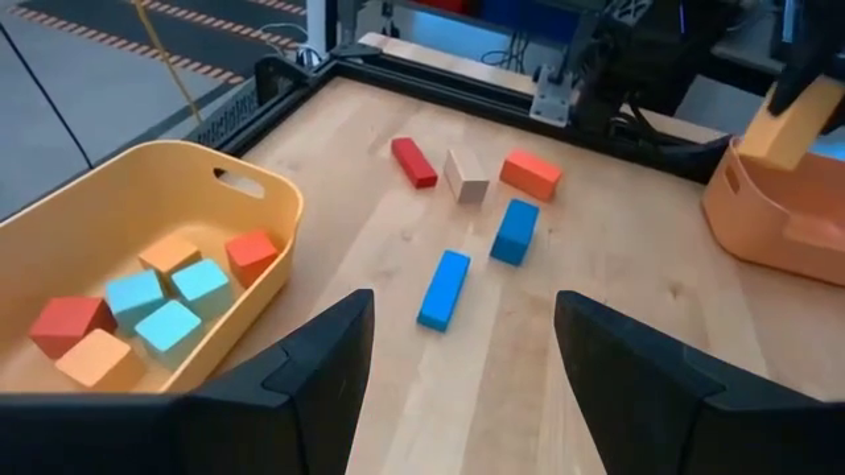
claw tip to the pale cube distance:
354 mm.
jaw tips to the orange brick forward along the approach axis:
373 mm.
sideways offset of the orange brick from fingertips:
103 mm right.
